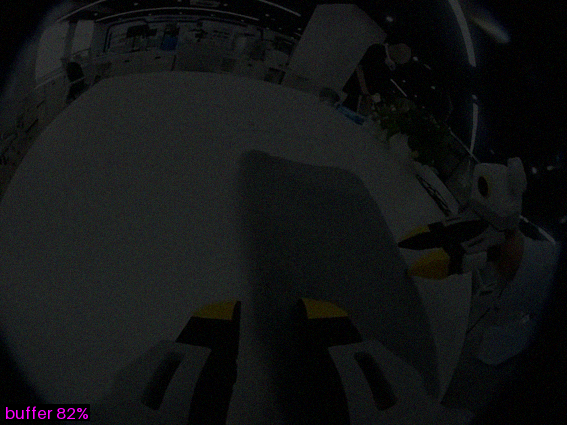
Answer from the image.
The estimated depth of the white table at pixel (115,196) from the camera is 0.136 m.
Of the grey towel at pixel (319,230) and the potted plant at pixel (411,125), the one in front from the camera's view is the grey towel.
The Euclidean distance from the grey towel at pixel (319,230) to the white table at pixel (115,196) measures 0.207 m.
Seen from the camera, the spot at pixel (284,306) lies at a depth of 0.120 m.
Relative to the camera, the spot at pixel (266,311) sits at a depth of 0.115 m.
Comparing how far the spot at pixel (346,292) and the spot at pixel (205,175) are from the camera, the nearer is the spot at pixel (346,292).
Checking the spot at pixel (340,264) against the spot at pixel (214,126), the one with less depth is the spot at pixel (340,264).
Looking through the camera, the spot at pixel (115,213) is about 0.126 m away.
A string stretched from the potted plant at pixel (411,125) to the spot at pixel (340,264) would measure 0.770 m.
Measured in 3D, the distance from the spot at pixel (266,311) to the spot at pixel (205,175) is 0.156 m.
